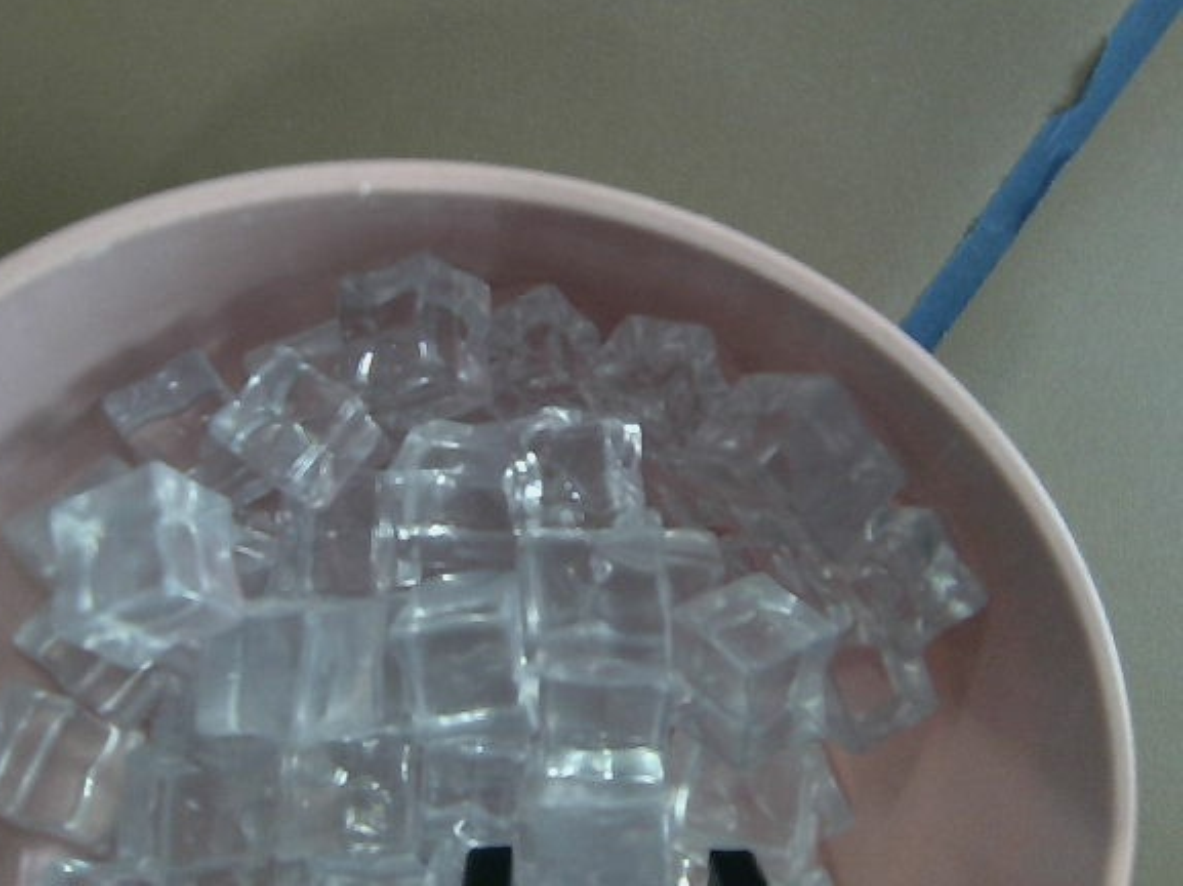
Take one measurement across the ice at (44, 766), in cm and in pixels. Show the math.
True span ~ 2.5 cm
Edge pixels: (24, 828), (67, 700)
Span in the image = sqrt((67 - 24)**2 + (828 - 700)**2) = 135 px
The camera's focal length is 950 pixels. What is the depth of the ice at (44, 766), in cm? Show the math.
Depth = focal length * true span / span in the image = 950 * 2.5 / 135 = 17.6 cm
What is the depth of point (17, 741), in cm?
17.6
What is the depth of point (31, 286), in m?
0.111
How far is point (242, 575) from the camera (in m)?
0.160
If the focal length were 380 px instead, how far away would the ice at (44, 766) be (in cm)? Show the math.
Depth = focal length * true span / span in the image = 380 * 2.5 / 135 = 7.0 cm
